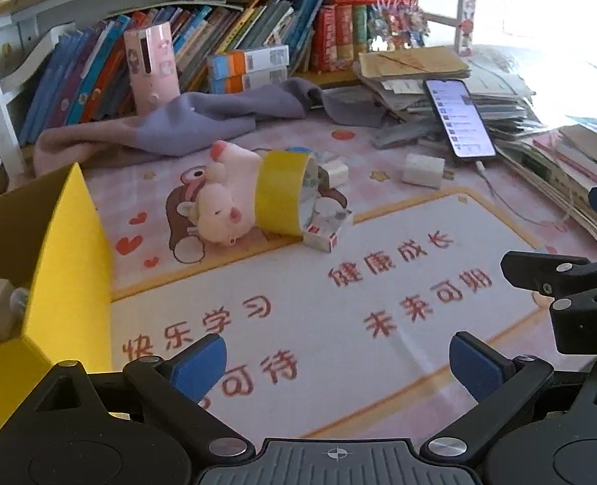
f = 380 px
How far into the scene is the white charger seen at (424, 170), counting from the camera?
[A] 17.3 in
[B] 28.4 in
[A] 17.3 in
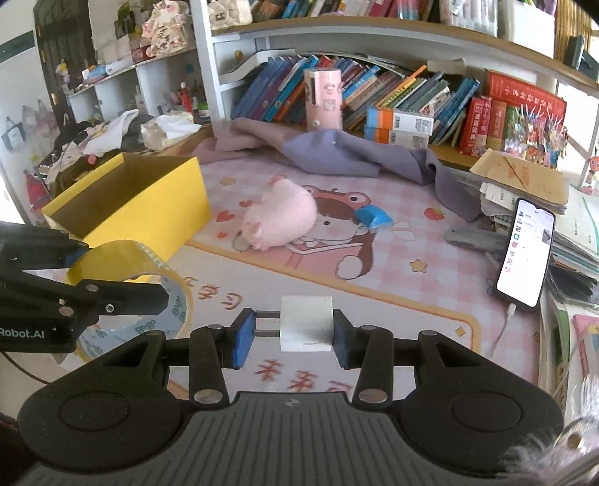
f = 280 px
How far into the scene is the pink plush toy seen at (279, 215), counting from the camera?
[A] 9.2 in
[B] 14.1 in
[B] 14.1 in
